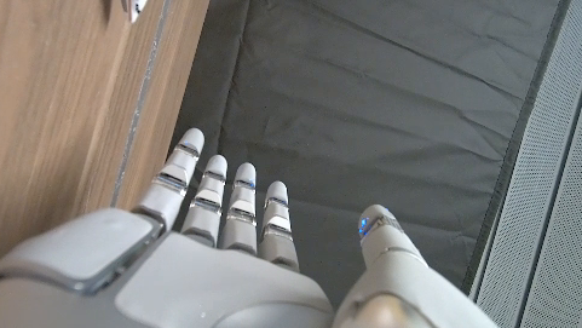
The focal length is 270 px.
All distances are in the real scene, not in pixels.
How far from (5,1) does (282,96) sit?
20.22 inches

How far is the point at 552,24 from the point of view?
808 millimetres

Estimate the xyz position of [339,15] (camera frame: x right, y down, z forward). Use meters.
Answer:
(0.101, -0.296, 0.627)

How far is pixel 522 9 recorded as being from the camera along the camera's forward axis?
0.775m

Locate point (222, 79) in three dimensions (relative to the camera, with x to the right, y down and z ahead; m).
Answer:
(-0.143, -0.158, 0.554)

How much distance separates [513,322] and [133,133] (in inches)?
62.50

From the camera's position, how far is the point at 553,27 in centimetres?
80.9

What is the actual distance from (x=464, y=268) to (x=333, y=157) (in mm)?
493

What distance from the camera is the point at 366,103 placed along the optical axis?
656 millimetres

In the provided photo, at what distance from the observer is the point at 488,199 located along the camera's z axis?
78.5cm

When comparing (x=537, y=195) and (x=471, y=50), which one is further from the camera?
(x=537, y=195)

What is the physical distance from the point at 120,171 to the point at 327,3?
1.777ft

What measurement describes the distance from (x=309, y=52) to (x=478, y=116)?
0.477 meters

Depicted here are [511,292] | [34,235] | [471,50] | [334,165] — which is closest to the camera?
[34,235]

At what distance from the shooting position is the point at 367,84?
0.655 metres

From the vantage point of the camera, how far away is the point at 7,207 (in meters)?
0.116

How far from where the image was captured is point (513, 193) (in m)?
1.242

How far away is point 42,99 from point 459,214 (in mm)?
865

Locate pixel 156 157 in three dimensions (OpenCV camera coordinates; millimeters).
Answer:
(-220, -8, 421)

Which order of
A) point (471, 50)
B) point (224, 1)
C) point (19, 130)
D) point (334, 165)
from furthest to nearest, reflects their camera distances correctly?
point (471, 50) → point (334, 165) → point (224, 1) → point (19, 130)

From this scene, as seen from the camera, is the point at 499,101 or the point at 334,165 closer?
the point at 334,165

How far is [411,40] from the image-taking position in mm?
685

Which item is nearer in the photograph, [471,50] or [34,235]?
[34,235]
